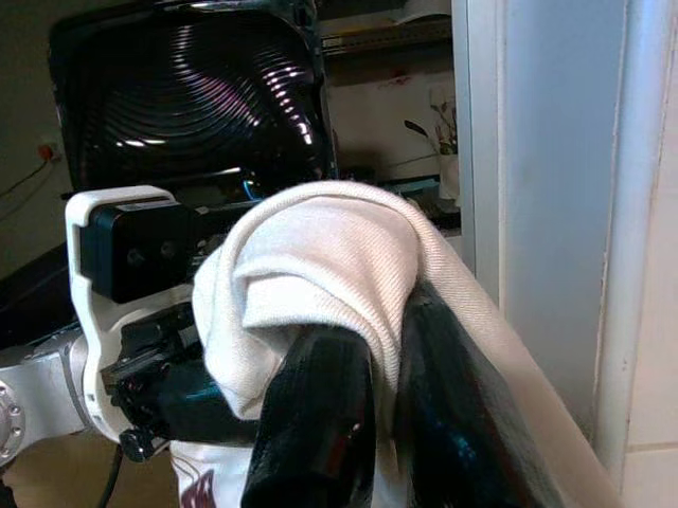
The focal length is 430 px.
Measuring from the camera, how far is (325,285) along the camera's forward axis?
71 mm

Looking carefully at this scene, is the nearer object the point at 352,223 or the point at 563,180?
the point at 352,223

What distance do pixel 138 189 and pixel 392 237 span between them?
14.4cm

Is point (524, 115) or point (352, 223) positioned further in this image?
point (524, 115)

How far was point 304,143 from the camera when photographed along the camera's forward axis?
741 millimetres

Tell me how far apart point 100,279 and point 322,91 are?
645 mm

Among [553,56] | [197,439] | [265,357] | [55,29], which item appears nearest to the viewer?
[265,357]

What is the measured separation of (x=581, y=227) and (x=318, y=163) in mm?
571

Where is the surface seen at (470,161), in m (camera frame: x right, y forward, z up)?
(0.105, 0.338, 0.069)

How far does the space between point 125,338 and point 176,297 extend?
28mm

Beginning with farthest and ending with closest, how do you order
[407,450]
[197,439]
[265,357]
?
[197,439] → [265,357] → [407,450]

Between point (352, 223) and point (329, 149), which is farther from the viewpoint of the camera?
point (329, 149)

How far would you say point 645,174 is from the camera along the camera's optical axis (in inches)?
7.28

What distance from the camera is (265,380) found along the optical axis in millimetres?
93

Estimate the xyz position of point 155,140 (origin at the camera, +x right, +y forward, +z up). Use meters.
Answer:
(-0.300, 0.703, 0.179)

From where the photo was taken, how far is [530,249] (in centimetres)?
29.0

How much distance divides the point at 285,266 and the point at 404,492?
0.044 meters

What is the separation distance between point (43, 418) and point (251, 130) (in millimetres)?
578

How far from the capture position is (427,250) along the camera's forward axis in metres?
0.097

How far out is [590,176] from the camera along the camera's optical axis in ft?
0.694

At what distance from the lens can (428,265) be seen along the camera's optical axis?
0.316 feet

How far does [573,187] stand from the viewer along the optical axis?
0.228m

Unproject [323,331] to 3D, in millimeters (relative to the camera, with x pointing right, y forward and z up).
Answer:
(-2, 69, -13)
